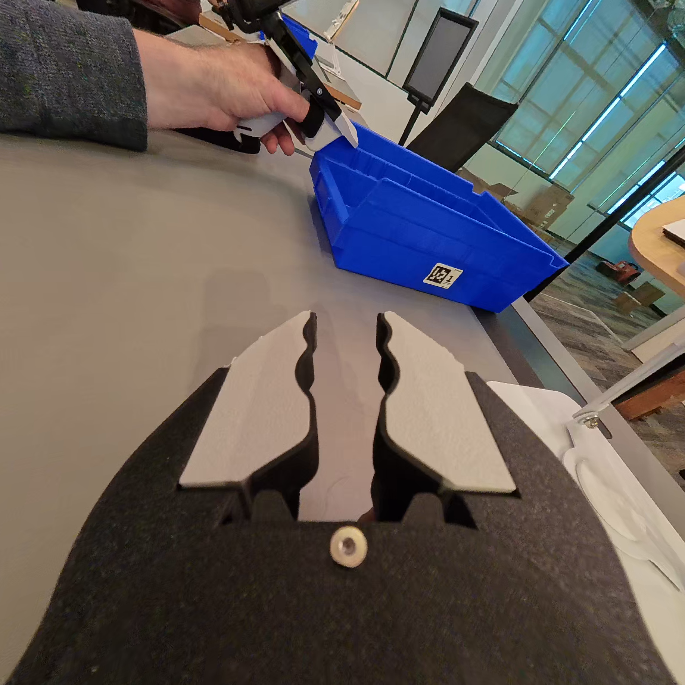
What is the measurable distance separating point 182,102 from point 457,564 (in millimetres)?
409

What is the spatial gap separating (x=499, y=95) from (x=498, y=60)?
480mm

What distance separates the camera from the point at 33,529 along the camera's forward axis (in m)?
0.11

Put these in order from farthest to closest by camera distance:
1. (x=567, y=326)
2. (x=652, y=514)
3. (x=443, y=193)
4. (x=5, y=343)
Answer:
(x=567, y=326), (x=443, y=193), (x=652, y=514), (x=5, y=343)

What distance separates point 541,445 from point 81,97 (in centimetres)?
39.3

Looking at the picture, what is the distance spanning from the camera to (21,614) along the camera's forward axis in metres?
0.10

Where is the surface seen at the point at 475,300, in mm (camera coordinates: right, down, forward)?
(182, -57, 405)

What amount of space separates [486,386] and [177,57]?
384mm

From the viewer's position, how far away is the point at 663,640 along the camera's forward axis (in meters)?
0.19

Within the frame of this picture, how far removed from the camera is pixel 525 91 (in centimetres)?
439.2

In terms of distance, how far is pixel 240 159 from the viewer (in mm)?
415

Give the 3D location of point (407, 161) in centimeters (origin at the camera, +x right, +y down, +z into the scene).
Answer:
(9.8, -26.7, 44.1)

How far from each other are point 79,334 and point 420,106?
6.315ft

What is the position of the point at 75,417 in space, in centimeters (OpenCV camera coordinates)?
(-12.3, 3.5, 14.2)

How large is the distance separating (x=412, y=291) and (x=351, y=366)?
17.5 centimetres

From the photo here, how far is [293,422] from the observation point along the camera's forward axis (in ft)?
0.25

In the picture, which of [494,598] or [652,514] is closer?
[494,598]

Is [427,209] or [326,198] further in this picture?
[326,198]

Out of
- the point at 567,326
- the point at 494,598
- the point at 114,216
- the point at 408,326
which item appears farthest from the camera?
the point at 567,326

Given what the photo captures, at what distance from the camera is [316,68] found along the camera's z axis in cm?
175.8

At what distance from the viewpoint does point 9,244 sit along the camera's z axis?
18.5 cm

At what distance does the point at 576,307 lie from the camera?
345.6 centimetres

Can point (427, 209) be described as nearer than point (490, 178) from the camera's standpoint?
Yes
